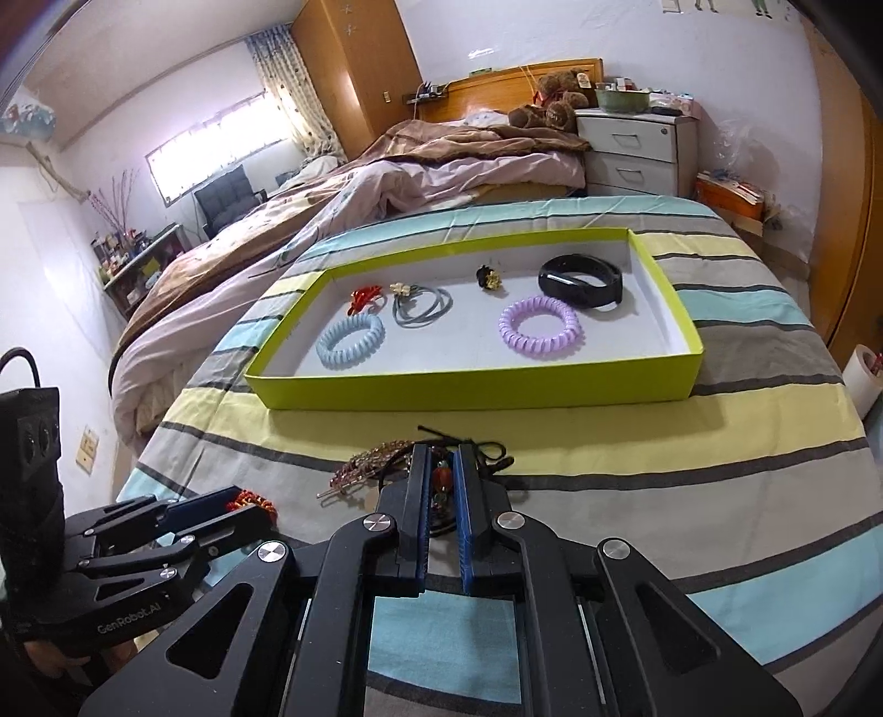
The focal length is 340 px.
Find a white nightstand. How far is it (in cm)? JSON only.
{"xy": [639, 153], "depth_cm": 84.5}
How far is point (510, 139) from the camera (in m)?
1.041
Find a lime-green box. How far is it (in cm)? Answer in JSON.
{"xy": [605, 364], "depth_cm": 14.0}
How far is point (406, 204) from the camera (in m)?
0.852
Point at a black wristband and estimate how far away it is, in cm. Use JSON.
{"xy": [572, 289], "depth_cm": 21.2}
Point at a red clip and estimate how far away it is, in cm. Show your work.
Pixel: (366, 294)
Opposite edges: (349, 307), (378, 285)
Span in the image = √((378 − 349)² + (307 − 285)²) = 36 px
Actual span ≈ 3.2 cm
Depth = focal length × actual span ÷ span in the image = 340 × 3.2 ÷ 36 = 30.2 cm
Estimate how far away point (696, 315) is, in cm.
18.3
